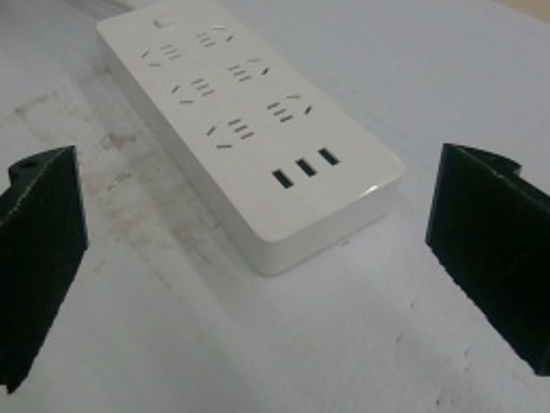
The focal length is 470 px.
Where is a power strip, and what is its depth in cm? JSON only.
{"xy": [292, 172], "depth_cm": 22.4}
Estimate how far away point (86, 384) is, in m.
0.19
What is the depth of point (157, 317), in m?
0.21
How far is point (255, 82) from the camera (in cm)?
27.0
